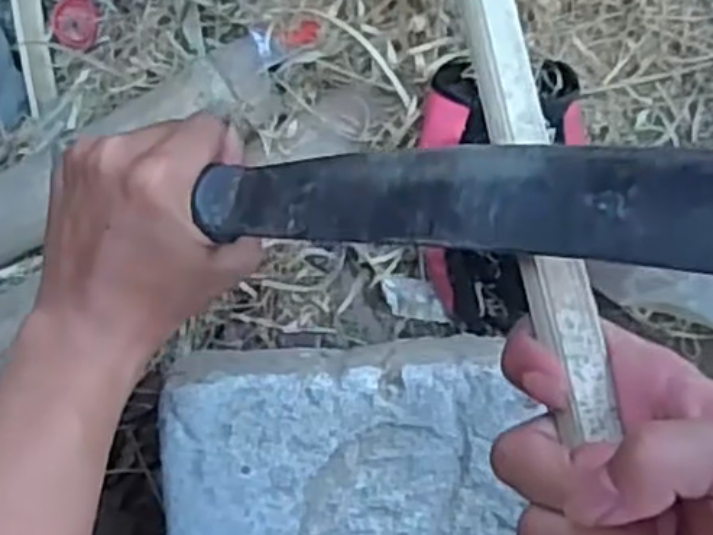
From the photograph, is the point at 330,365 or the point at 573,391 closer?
the point at 573,391

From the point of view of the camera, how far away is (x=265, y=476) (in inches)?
18.73

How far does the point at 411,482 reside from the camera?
1.586 ft

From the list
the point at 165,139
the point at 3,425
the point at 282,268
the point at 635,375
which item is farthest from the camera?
the point at 282,268

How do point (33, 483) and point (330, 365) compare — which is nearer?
point (33, 483)

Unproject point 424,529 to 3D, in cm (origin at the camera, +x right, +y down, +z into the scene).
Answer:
(3.2, 13.1, 48.4)

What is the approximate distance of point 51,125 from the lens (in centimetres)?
58.5

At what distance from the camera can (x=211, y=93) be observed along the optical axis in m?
0.539

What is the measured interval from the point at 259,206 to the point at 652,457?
0.590 feet

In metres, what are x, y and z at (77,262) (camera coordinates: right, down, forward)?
(-0.120, -0.002, 0.392)

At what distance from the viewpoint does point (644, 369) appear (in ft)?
1.015

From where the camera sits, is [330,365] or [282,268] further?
[282,268]

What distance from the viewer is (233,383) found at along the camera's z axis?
475 mm

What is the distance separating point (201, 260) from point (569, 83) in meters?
0.266

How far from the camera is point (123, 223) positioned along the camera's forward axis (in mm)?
375

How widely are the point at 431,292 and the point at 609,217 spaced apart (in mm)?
296

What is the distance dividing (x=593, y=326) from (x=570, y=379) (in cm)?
2.0

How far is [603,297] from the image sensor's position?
57.4 cm

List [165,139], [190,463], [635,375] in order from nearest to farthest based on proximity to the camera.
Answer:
[635,375] < [165,139] < [190,463]

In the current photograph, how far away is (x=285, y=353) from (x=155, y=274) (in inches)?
6.04

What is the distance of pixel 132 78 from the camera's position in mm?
567

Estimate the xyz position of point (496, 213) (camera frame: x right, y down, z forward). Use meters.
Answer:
(0.045, -0.018, 0.316)

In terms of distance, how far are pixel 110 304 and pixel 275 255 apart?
0.199 meters
